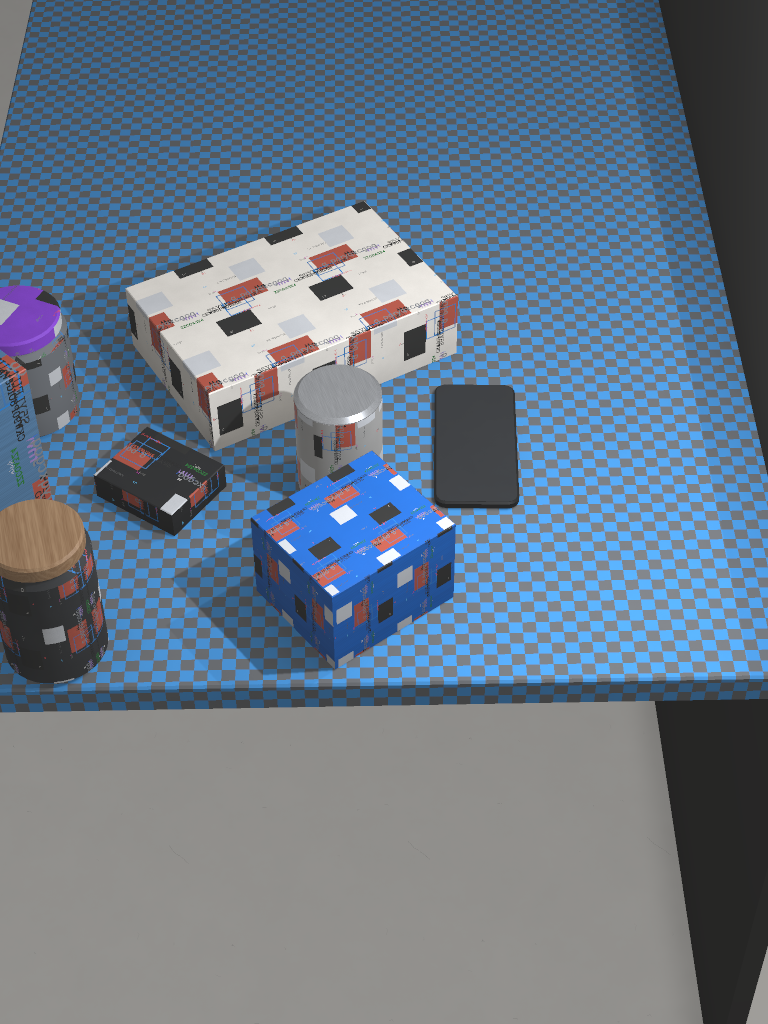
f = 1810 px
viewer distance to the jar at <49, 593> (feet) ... 4
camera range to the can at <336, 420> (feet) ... 5
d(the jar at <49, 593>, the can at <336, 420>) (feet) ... 1
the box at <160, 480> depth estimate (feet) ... 5
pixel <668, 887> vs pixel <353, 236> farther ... pixel <668, 887>
